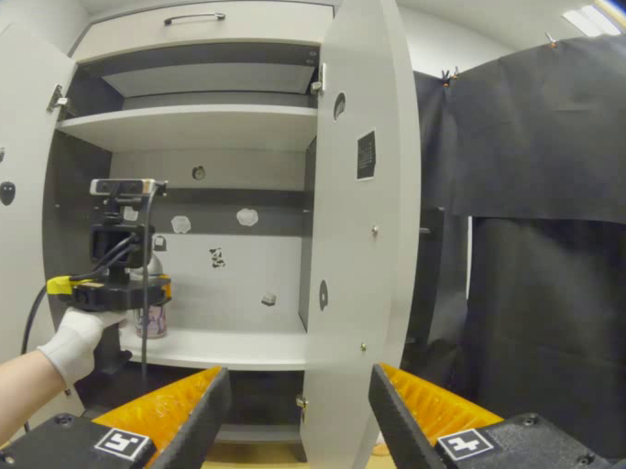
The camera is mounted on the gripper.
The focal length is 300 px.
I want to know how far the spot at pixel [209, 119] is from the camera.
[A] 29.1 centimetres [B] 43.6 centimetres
B

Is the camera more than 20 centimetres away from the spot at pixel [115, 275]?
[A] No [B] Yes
B

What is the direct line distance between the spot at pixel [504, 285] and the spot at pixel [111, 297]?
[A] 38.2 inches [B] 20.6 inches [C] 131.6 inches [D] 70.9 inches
A

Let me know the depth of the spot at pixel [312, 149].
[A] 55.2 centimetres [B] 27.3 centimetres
A

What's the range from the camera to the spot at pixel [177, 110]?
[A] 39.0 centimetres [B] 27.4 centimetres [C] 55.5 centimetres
A

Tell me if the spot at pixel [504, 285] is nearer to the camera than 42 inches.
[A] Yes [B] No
A

